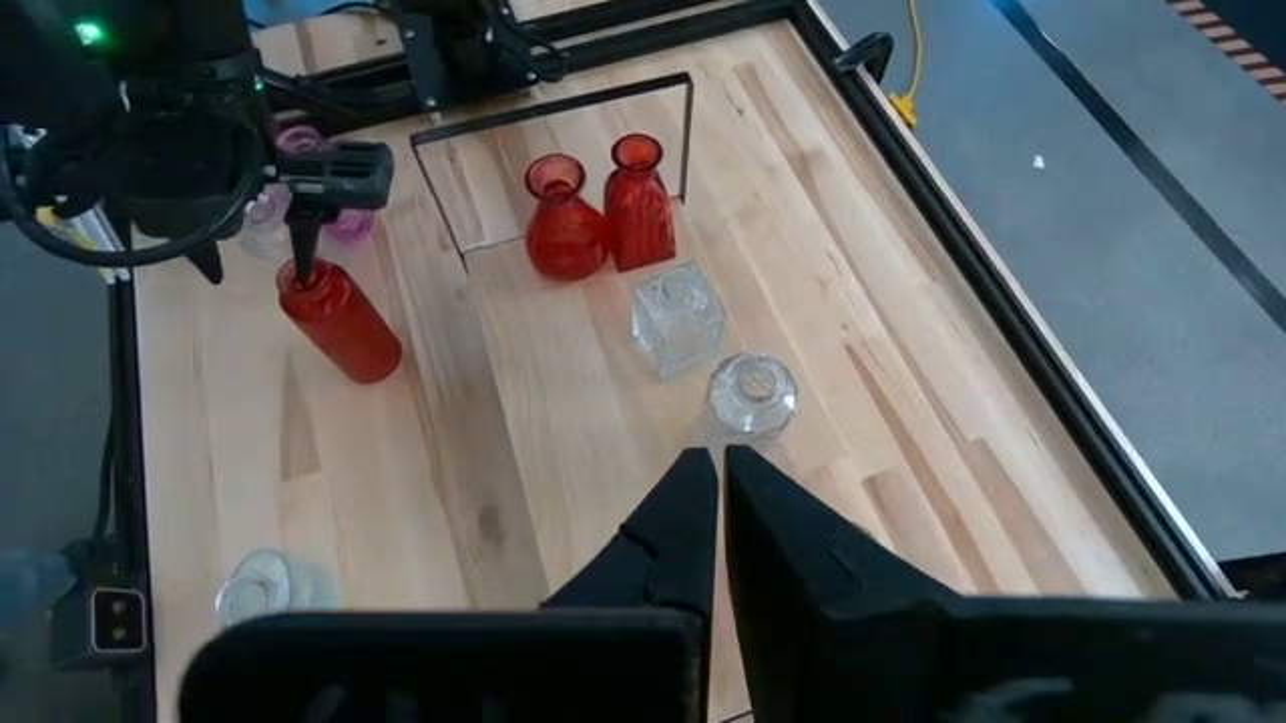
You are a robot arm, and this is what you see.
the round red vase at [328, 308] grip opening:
51 millimeters.
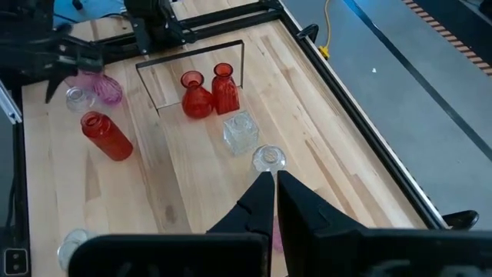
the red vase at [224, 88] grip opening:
48 millimeters.
